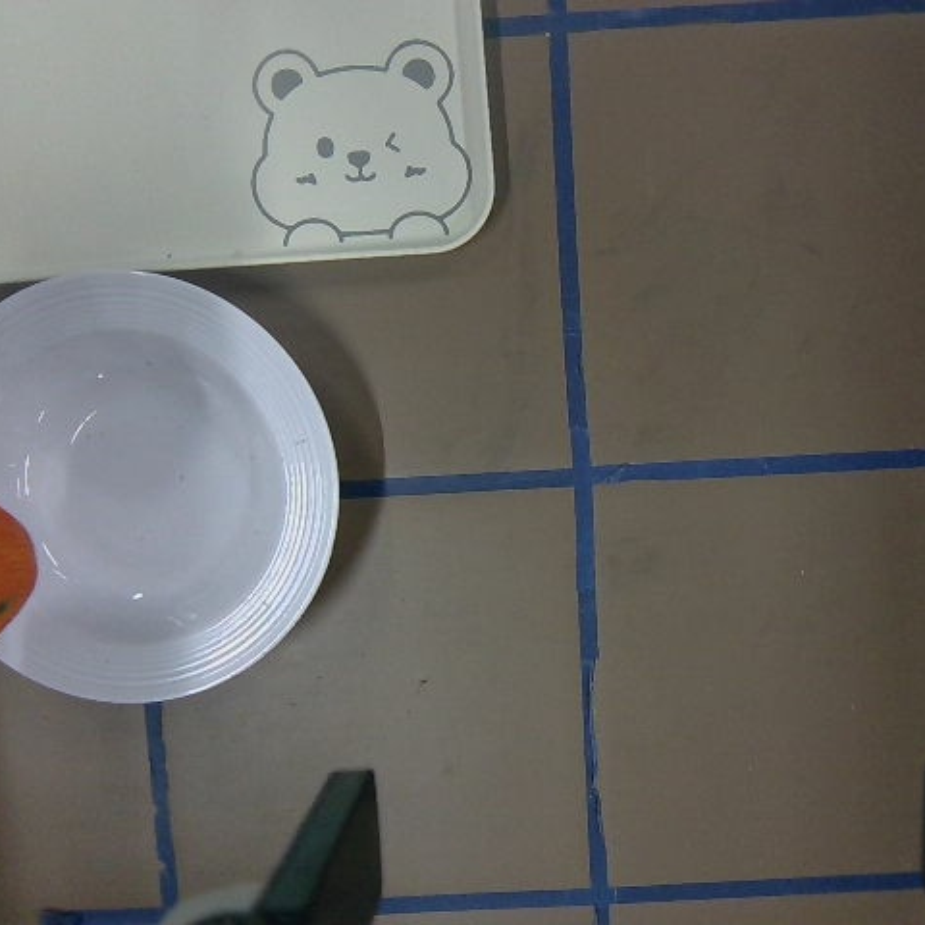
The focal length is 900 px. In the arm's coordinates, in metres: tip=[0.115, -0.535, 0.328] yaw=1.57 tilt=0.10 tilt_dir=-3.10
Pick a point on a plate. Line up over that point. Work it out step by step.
Plate: pixel (147, 432)
Going straight down, the gripper lands at: (605, 558)
Offset right in the picture ≈ -0.245 m
Offset up in the picture ≈ 0.076 m
Picture right, in the arm's axes = (cos(yaw), sin(yaw)) = (cos(1.57), sin(1.57)) = (0.001, 1.000)
Picture up, in the arm's axes = (-sin(yaw), cos(yaw)) = (-1.000, 0.001)
Move = offset right × picture right + offset up × picture up = -0.245 × (0.001, 1.000) + 0.076 × (-1.000, 0.001) = (-0.076, -0.245) m
Target = tip + move = (0.115, -0.535) + (-0.076, -0.245) = (0.039, -0.780) m
Length of the move = √((-0.076)² + (-0.245)²) = 0.257 m
Lined up to begin with (within 0.02 m)? 0.257 ≥ 0.02, so no
